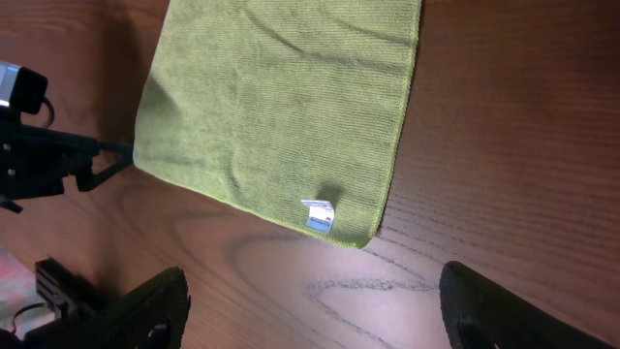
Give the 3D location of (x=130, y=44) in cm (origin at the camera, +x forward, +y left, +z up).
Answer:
(36.3, 20.6, 15.0)

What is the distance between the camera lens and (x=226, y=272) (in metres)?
0.319

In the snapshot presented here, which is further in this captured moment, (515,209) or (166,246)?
(166,246)

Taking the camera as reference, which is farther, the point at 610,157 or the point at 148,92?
the point at 148,92

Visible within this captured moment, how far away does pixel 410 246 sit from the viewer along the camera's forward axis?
21.6cm

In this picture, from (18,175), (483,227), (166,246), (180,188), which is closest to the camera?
(483,227)

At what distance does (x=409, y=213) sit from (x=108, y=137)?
393 mm

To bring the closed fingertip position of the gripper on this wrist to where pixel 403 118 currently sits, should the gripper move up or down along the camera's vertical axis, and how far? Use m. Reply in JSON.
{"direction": "up", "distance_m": 0.071}

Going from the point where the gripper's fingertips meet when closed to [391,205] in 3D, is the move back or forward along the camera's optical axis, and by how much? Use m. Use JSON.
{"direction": "forward", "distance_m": 0.125}

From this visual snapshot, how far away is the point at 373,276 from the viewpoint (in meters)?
0.233

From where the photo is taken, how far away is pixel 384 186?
22.0 cm

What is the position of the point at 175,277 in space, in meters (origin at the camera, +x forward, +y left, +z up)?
(0.088, 0.037, -0.029)

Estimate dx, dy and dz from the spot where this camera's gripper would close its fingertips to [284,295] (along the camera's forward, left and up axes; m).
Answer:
(0.186, 0.020, -0.074)

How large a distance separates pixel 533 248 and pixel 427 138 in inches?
3.41

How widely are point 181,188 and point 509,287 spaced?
30.4cm

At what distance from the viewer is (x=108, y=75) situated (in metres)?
0.393

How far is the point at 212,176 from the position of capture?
0.311 meters

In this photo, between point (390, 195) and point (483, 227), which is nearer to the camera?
point (483, 227)

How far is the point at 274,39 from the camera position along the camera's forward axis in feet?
0.833

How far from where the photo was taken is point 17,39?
0.535m

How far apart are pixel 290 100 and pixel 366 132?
6.9 centimetres

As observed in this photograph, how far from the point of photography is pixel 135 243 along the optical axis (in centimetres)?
40.5

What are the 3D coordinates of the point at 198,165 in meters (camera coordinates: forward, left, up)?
(0.321, 0.111, 0.008)

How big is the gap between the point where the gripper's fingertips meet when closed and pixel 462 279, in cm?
4.3

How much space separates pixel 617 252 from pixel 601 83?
85mm

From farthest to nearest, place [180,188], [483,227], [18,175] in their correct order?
[180,188]
[18,175]
[483,227]

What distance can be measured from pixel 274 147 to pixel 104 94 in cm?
28.7
